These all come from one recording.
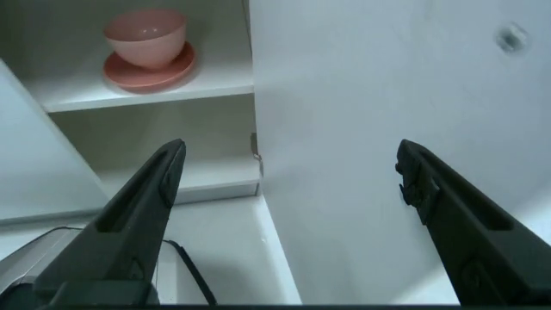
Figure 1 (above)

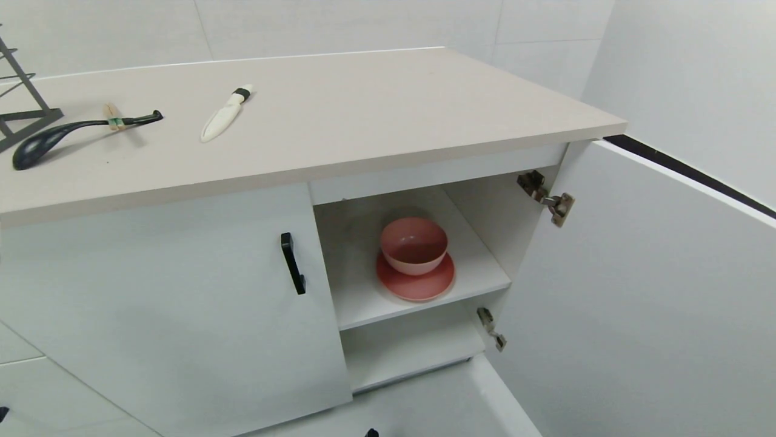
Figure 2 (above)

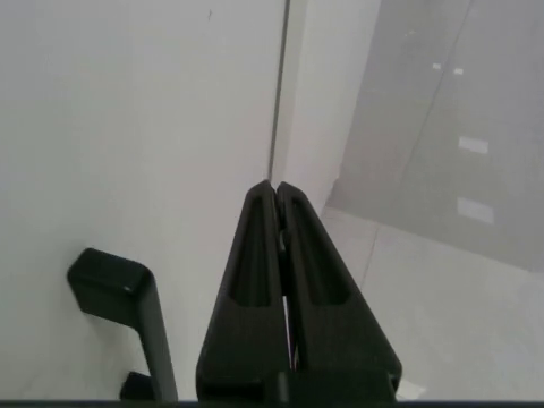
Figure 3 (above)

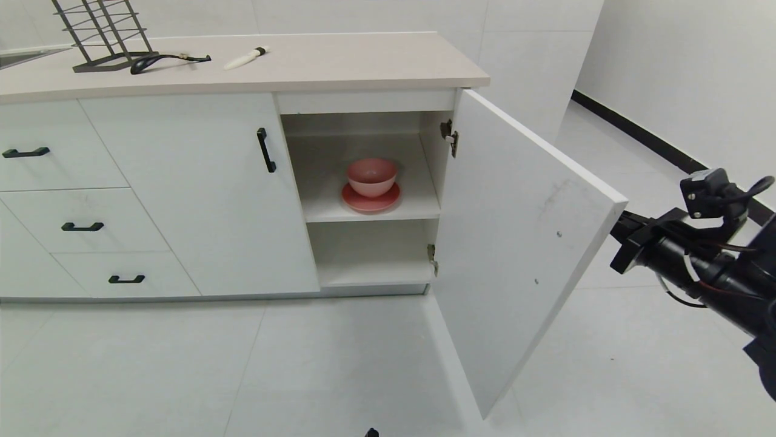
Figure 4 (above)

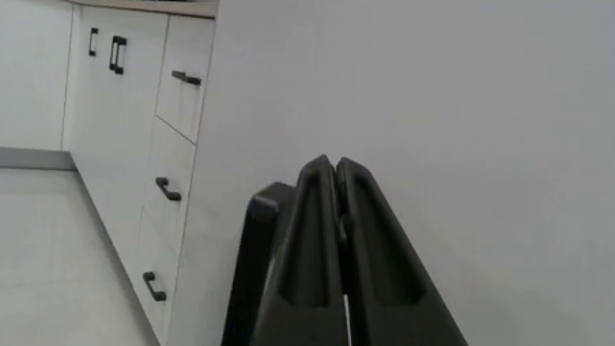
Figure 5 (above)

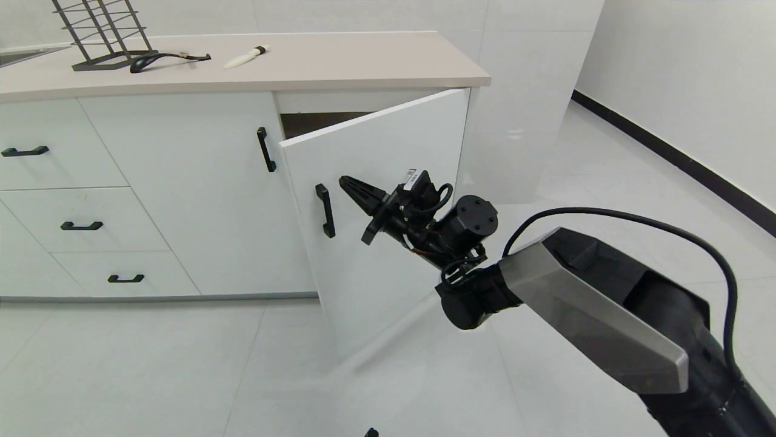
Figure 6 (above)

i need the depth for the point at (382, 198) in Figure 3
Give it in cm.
114.3cm.
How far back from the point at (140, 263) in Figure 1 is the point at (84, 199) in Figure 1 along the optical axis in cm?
59.6cm.
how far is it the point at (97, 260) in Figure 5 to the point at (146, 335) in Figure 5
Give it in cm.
40.8cm.
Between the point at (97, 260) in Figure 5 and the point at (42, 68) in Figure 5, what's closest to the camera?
The point at (97, 260) in Figure 5.
